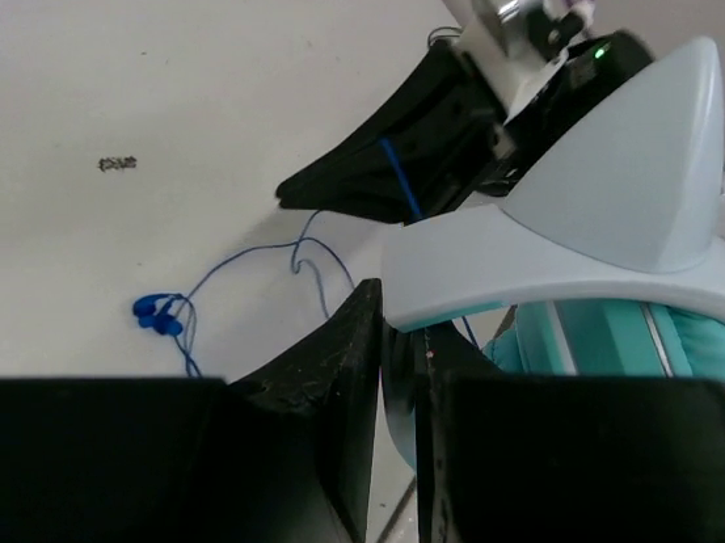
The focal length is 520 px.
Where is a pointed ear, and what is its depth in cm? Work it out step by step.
Position in the image: (624, 192)
Edge pixels: (592, 109), (712, 236)
Size in pixels = √((712 − 592)² + (236 − 109)²) = 175 px
Physical size ≈ 3.5 cm
Distance from the camera = focal length × physical size ÷ size in pixels = 520 × 3.5 ÷ 175 = 10.4 cm
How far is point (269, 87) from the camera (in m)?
0.530
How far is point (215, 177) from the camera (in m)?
0.462
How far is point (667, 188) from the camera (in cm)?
9.7
